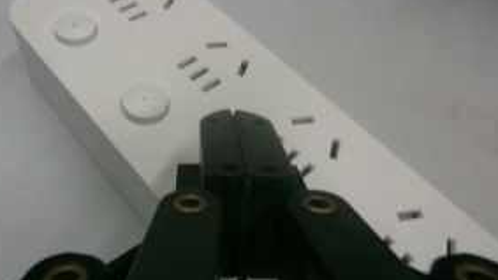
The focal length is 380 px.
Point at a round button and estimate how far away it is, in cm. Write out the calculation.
Location: (146, 103)
Opposite edges: (122, 103), (168, 103)
Apparent size = 168 - 122 = 46 px
Real size ≈ 1.4 cm
Depth = focal length · real size / apparent size = 380 · 1.4 / 46 = 11.6 cm
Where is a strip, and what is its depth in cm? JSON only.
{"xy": [97, 83], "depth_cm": 12.4}
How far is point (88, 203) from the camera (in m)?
0.135
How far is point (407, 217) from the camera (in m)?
0.109
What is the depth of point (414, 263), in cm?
10.0
